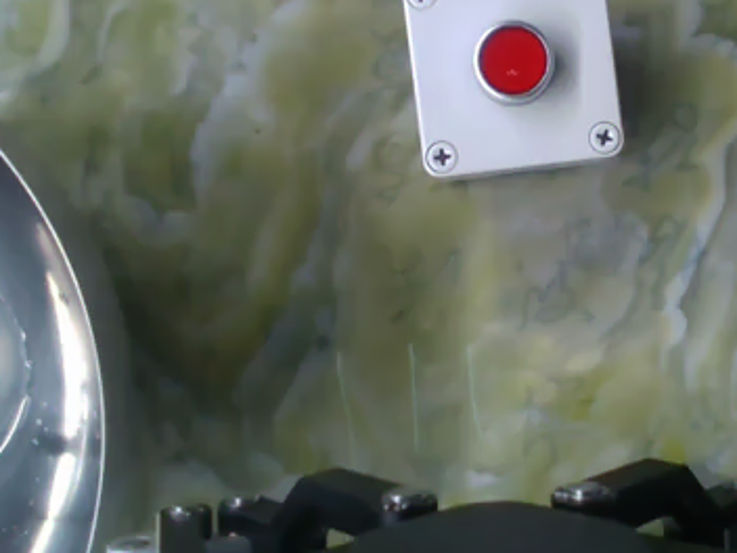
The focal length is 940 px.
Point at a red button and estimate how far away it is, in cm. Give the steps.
Location: (511, 53)
Endpoints: (478, 60), (549, 60)
Apparent size = 549 − 478 = 71 px
Real size ≈ 2.5 cm
Depth = focal length × real size / apparent size = 940 × 2.5 / 71 = 33.1 cm
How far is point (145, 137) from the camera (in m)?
0.422
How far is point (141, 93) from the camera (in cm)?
42.2
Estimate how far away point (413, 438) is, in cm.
42.4
